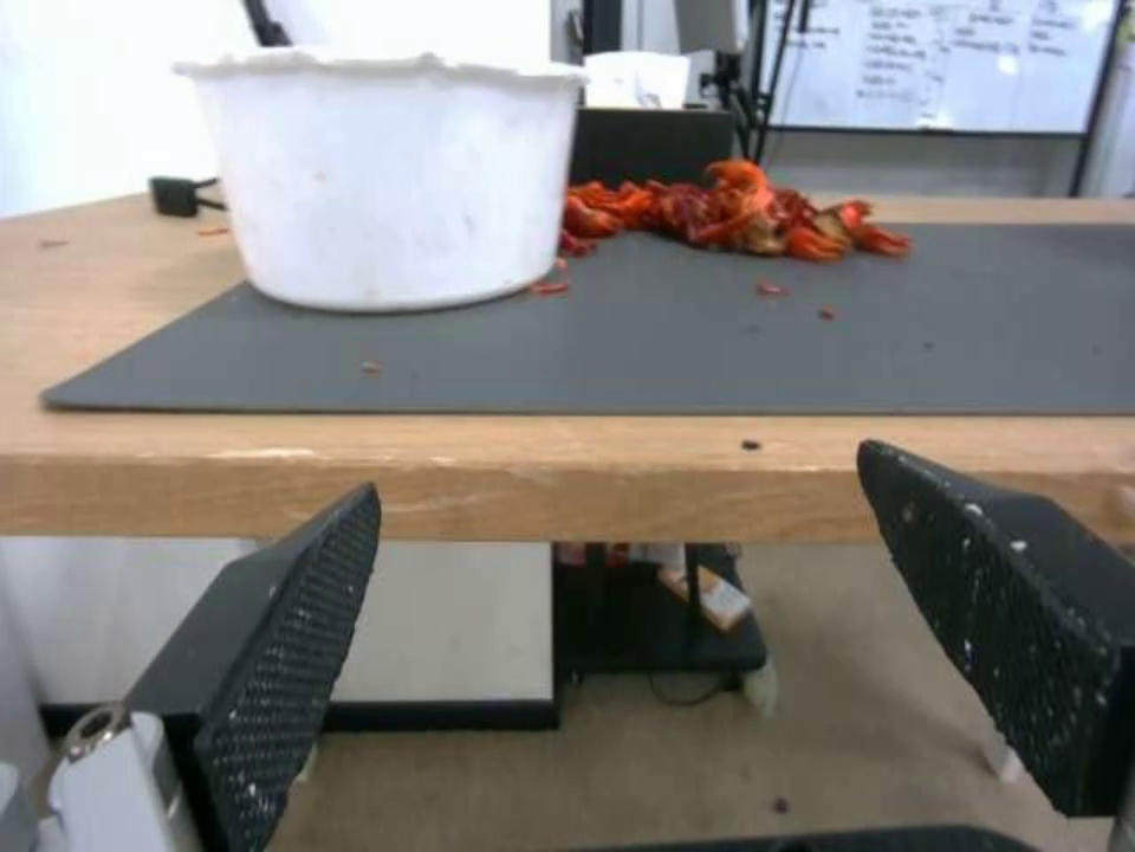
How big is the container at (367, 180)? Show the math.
True span ≈ 17.5 cm
Edge pixels: (220, 172), (563, 192)
Apparent span = √((563 - 220)² + (192 - 172)²) = 344 px
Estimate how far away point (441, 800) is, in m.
0.968
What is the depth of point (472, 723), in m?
1.070
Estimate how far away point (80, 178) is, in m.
0.753
